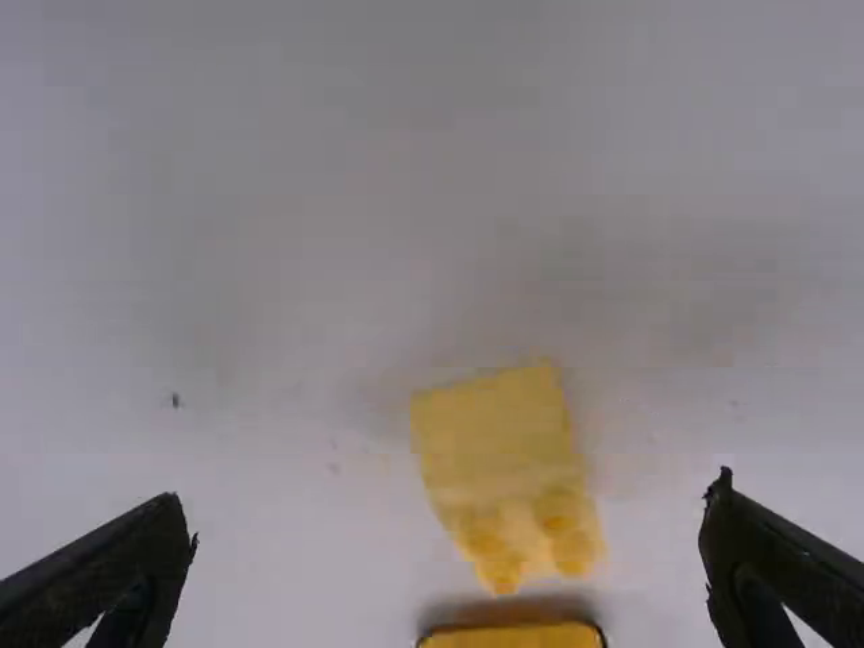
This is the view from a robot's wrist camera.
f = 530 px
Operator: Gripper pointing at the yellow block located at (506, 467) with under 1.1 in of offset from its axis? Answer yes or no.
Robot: yes
